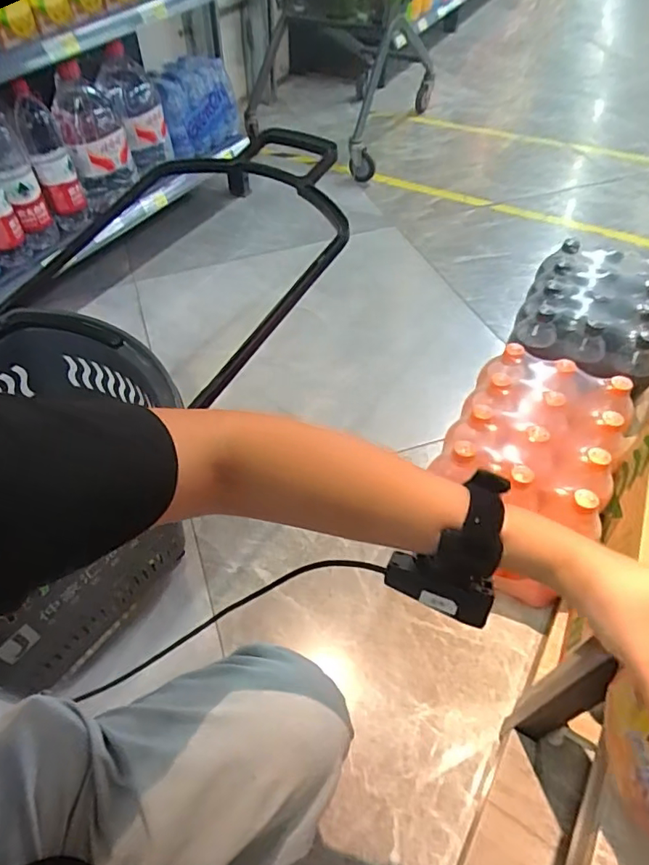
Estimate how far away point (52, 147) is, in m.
1.23
